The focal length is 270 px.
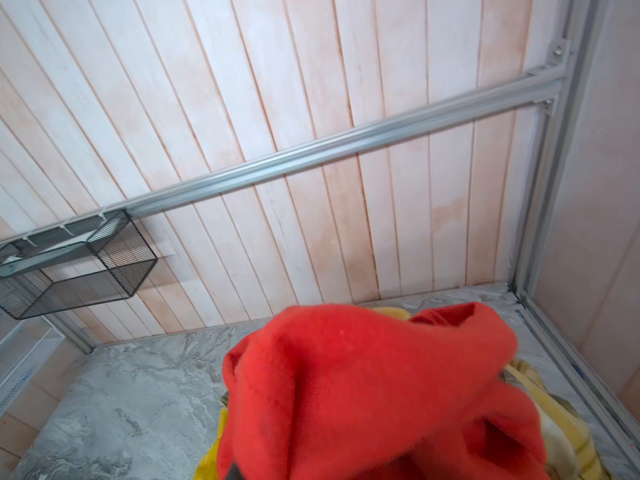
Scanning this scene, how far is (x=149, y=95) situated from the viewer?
0.431 metres

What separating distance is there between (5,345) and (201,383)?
52.9cm

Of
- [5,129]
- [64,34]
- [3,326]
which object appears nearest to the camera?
[64,34]

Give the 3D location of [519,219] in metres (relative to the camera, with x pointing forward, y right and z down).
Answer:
(0.575, 0.374, -0.037)

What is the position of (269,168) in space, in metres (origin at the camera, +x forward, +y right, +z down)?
(0.479, -0.095, -0.122)

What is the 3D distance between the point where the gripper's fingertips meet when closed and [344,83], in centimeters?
45.1

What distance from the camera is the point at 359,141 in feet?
1.508

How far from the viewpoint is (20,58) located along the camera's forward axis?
1.255 feet

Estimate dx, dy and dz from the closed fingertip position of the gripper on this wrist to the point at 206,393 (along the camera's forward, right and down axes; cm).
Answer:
(47.9, -24.2, 27.3)

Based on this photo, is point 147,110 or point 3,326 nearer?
point 147,110

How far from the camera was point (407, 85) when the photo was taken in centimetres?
44.4

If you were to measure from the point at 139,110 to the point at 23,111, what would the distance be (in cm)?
23.4

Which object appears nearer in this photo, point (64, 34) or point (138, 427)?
point (64, 34)

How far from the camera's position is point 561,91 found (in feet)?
1.404

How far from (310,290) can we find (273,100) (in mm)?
414

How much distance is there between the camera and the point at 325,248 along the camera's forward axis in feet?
2.005

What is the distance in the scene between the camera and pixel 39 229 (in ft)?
1.830

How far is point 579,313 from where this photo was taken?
0.532 metres

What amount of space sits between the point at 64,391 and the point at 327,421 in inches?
41.45

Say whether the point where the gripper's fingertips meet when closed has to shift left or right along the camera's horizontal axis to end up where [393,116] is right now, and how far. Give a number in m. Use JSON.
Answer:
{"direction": "right", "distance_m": 0.132}

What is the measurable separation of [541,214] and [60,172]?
0.940 metres

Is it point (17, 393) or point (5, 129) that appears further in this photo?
point (17, 393)

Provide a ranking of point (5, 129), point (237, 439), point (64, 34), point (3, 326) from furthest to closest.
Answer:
point (3, 326) > point (5, 129) > point (64, 34) > point (237, 439)

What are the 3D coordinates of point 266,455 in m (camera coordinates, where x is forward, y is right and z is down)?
(0.062, -0.013, 0.047)

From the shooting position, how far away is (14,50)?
1.235 feet

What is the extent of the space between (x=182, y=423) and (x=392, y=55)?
2.454 ft

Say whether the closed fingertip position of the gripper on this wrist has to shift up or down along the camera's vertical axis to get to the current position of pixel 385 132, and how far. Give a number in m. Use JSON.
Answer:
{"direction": "up", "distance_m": 0.213}
